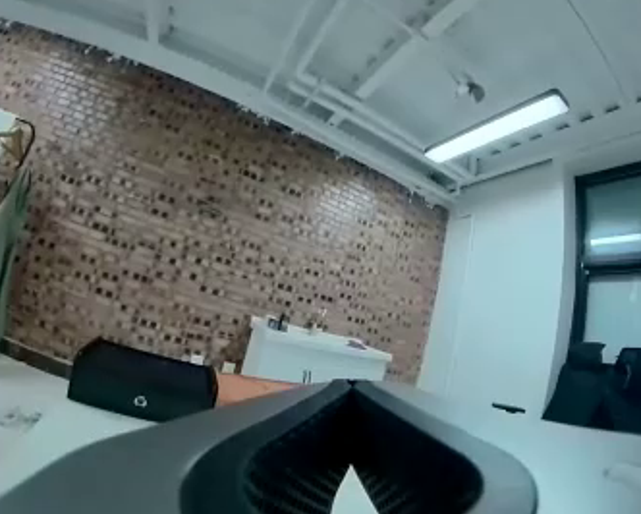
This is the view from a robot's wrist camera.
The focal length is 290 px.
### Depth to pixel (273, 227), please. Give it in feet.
approx. 7 ft

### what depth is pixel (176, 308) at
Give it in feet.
approx. 6 ft

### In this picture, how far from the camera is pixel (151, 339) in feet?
approx. 6 ft

